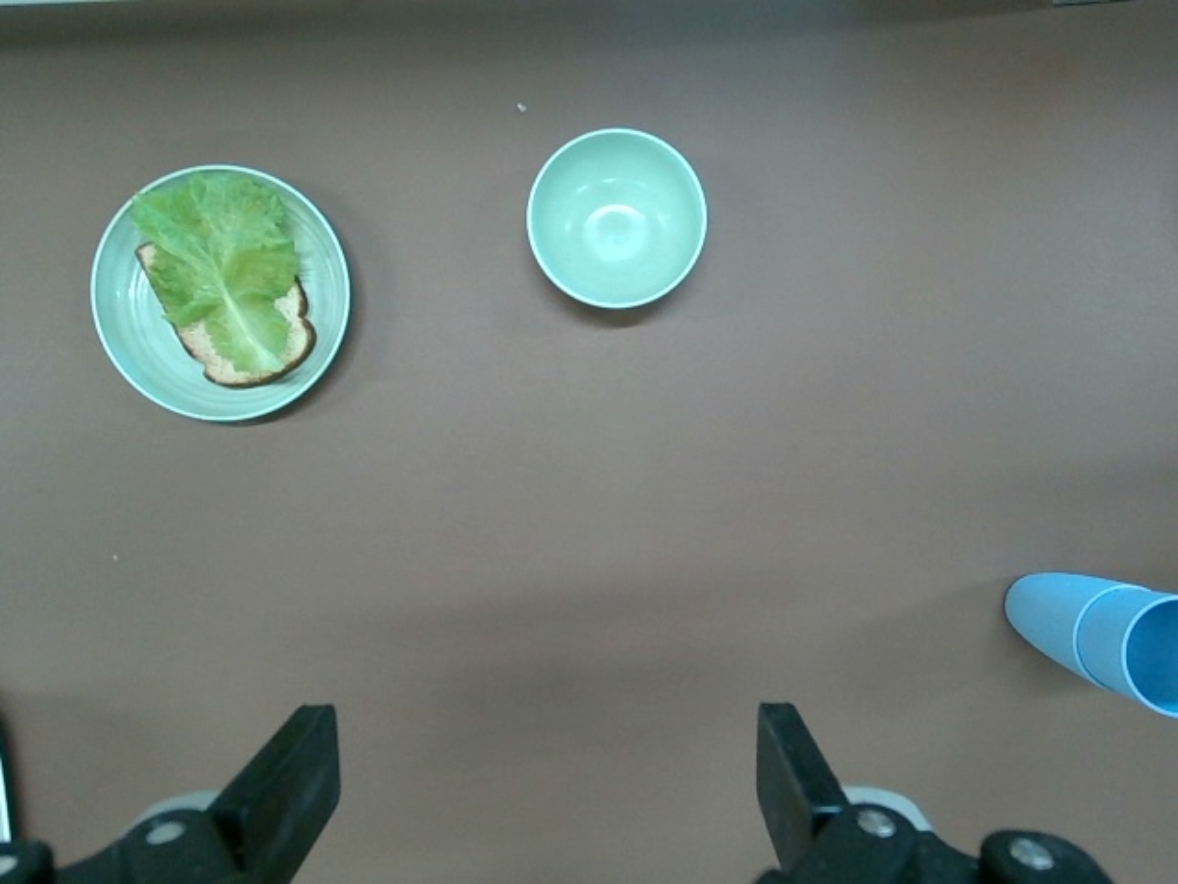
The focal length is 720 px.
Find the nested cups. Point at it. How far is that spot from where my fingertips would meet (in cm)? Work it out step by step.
Where the fingertips would meet: at (550, 719), depth ≈ 16.4 cm
Nested cups: at (1101, 638), depth ≈ 48.0 cm
Forward = object depth - fingertip depth = 48.0 - 16.4 = 31.6 cm
Right of the fingertips ≈ 35.5 cm
Down from the fingertips ≈ 6.6 cm
Total distance = √(forward² + right² + down²) = √(31.6² + 35.5² + 6.6²) = 48.0 cm
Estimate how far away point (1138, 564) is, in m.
0.608
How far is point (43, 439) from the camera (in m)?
0.576
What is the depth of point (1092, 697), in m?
0.609
